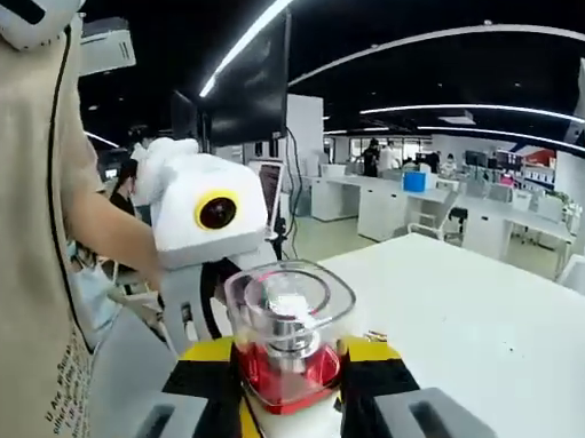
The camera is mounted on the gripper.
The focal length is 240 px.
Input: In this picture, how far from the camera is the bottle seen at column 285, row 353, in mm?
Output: ~74 mm
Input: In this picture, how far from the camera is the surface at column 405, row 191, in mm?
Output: ~2720 mm
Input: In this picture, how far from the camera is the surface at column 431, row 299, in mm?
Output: ~596 mm
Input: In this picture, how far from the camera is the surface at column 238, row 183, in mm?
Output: ~130 mm
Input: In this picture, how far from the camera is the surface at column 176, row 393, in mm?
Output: ~56 mm
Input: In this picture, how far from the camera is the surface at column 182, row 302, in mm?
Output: ~131 mm
